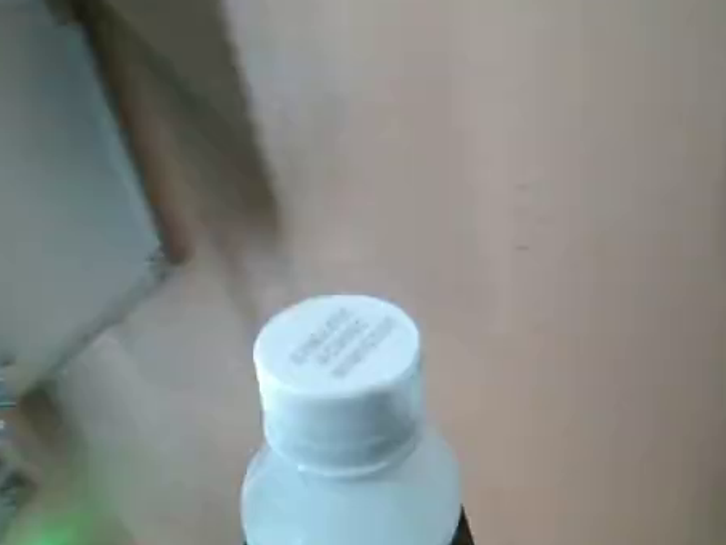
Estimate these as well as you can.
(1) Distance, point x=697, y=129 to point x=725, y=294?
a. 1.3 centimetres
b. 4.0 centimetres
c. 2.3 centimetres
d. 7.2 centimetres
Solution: d
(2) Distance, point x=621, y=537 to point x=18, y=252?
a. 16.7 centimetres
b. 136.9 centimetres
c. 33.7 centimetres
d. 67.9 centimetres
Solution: c
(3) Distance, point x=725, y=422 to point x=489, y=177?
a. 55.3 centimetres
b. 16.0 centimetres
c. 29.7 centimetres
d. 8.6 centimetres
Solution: b
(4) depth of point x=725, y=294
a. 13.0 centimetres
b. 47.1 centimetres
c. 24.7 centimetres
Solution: c
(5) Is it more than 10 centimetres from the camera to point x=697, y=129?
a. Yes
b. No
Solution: a
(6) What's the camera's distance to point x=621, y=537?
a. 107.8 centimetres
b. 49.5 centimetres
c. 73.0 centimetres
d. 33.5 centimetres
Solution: d
